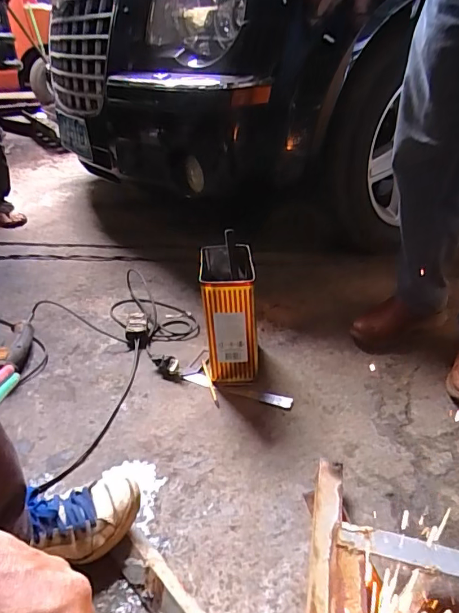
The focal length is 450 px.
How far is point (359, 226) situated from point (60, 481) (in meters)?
1.247

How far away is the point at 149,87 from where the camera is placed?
130.3 cm

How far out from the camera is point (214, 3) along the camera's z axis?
126.4 cm

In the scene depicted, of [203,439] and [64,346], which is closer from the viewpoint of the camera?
[203,439]

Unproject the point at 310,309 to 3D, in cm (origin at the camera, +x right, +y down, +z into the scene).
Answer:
(22.2, 0.7, 121.4)

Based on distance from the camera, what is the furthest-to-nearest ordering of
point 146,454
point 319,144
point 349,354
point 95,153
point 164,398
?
1. point 95,153
2. point 319,144
3. point 349,354
4. point 164,398
5. point 146,454

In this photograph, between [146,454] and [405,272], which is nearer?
[146,454]

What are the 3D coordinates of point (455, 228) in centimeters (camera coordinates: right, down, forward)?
(50.7, -17.4, 100.1)

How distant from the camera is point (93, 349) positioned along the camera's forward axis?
1091mm

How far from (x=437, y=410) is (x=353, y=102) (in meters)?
0.840

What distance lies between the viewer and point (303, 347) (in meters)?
1.068

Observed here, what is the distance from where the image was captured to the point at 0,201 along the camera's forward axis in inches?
76.55

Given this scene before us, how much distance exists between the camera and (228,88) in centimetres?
115.2

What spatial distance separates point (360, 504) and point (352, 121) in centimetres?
101.1

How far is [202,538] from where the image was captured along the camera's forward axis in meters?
0.670

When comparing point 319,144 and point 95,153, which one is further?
point 95,153

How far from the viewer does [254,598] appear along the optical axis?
1.955 ft

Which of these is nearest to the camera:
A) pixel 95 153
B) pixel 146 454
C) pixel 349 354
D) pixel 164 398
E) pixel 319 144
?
pixel 146 454

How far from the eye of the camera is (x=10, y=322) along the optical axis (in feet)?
3.892

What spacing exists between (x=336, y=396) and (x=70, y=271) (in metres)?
0.962

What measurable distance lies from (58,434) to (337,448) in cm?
52.3

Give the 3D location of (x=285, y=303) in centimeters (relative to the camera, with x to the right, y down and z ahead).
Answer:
(16.3, -0.7, 131.1)

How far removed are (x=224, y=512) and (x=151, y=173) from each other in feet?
3.383
